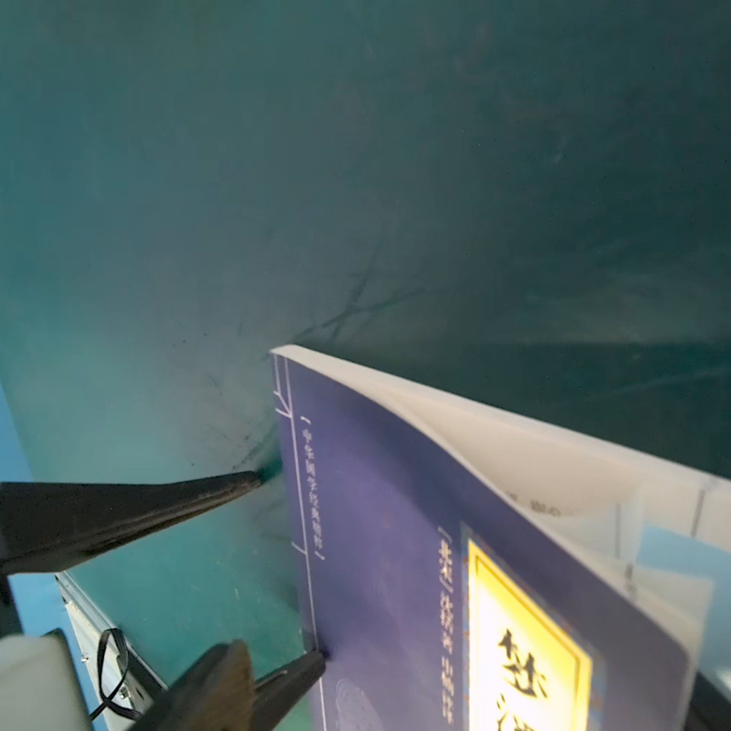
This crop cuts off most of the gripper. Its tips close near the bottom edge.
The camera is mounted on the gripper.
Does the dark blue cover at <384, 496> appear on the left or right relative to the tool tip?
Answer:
Left
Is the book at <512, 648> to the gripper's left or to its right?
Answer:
Right
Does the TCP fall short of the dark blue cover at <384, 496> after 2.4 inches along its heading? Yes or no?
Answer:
No
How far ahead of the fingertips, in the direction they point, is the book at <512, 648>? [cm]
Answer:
1.1 centimetres
